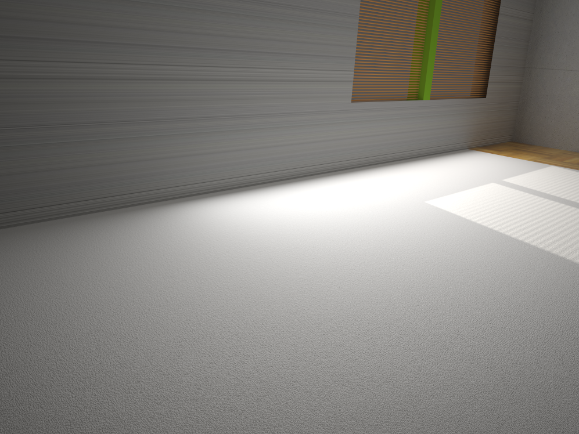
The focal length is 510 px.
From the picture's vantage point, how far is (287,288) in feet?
8.22

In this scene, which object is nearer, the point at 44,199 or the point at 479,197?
the point at 44,199

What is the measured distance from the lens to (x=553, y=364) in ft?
6.68

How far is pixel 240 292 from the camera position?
244 centimetres

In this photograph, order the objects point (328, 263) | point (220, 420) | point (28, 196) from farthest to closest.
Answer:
point (28, 196) > point (328, 263) > point (220, 420)

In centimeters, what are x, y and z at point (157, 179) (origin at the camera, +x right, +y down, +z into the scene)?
(-93, -27, 362)

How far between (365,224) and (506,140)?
4.94 meters

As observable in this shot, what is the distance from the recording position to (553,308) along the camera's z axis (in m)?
2.48

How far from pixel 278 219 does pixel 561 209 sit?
2.38m

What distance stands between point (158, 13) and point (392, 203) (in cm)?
221

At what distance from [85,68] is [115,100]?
27 centimetres

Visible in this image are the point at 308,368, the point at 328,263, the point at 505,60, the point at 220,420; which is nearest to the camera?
the point at 220,420

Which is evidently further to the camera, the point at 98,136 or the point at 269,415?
the point at 98,136

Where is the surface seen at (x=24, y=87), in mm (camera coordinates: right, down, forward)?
(-1500, -733, 2847)

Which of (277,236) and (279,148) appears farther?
(279,148)

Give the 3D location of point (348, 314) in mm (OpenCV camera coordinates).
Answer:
(261, 426, 2301)

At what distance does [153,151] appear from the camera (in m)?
3.53

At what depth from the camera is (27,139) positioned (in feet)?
9.66

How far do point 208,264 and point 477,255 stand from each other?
1.58m

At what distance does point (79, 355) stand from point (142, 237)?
3.91 feet

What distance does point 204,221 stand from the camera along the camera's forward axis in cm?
335

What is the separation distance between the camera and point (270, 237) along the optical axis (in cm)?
314

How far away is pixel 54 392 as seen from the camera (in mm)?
1690
